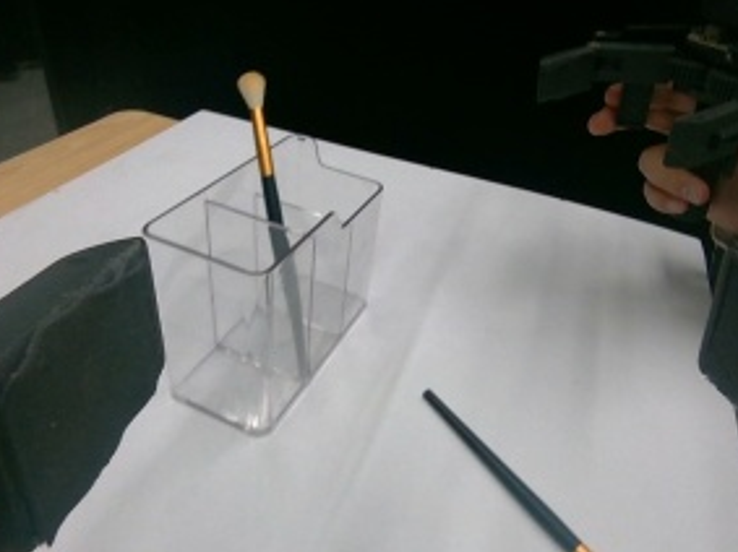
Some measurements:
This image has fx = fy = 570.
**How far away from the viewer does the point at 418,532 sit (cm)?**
about 25.0 centimetres

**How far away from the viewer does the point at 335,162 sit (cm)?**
about 53.8 centimetres

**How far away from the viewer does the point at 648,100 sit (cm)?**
about 33.3 centimetres

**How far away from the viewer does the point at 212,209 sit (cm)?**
about 27.2 centimetres

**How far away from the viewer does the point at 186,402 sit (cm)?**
about 29.4 centimetres

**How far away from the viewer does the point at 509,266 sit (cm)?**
about 42.5 centimetres

